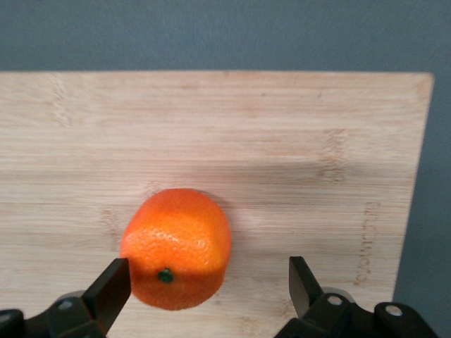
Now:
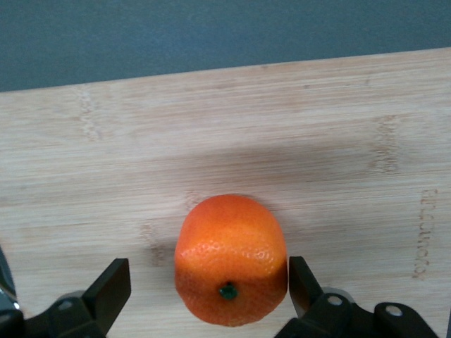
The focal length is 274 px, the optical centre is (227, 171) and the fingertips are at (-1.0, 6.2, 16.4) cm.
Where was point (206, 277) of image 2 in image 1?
[145, 260]
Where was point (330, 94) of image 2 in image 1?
[285, 104]
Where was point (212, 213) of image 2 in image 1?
[159, 202]
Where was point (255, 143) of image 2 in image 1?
[213, 142]
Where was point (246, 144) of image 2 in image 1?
[205, 143]
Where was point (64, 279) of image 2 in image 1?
[25, 255]
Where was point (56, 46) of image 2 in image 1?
[38, 35]
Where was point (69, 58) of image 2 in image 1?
[49, 46]
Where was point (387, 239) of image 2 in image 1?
[332, 245]
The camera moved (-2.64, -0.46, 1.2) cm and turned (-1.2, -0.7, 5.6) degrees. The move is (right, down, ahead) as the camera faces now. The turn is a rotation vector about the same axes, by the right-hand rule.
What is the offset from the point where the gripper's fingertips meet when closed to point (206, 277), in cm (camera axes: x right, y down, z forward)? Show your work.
Same point in image 1: (145, 260)
Lens distortion: small
With the camera's turn undone = (145, 260) rotated by (1.2, 0.7, -5.6) degrees = (158, 261)
Disparity in x = 158 - 206 = -48 px
Pixels from centre = 158 - 227 = -69 px
Depth = (focal length * move right - pixels from centre * move ahead) / disparity = (274 * (-2.64) - (-69) * 1.2) / (-48) = (-723.36 - (-82.8)) / (-48) = -640.56 / (-48) = 13.3 cm
Right of the camera = (x - centre x) * depth / focal length = (206 - 227) * 13.3 / 274 = -1.0 cm
Down from the camera = (y - centre y) * depth / focal length = (277 - 171) * 13.3 / 274 = 5.1 cm
From the fingertips = (right, down, depth) - fingertips = (-1.0, 5.1, 13.3) - (-1.0, 6.2, 16.4) = (0.0, -1.1, -3.1) cm
Between the fingers? maybe
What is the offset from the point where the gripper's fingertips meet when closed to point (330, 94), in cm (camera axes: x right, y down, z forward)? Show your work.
Same point in image 1: (285, 104)
Lens distortion: small
With the camera's turn undone = (285, 104) rotated by (1.2, 0.7, -5.6) degrees = (282, 92)
Disparity in x = 282 - 330 = -48 px
Pixels from centre = 282 - 227 = 55 px
Depth = (focal length * move right - pixels from centre * move ahead) / disparity = (274 * (-2.64) - 55 * 1.2) / (-48) = (-723.36 - 66) / (-48) = -789.36 / (-48) = 16.4 cm
Right of the camera = (x - centre x) * depth / focal length = (330 - 227) * 16.4 / 274 = 6.2 cm
Down from the camera = (y - centre y) * depth / focal length = (94 - 171) * 16.4 / 274 = -4.6 cm
From the fingertips = (right, down, depth) - fingertips = (6.2, -4.6, 16.4) - (-1.0, 6.2, 16.4) = (7.2, -10.8, 0.0) cm
Between the fingers? no
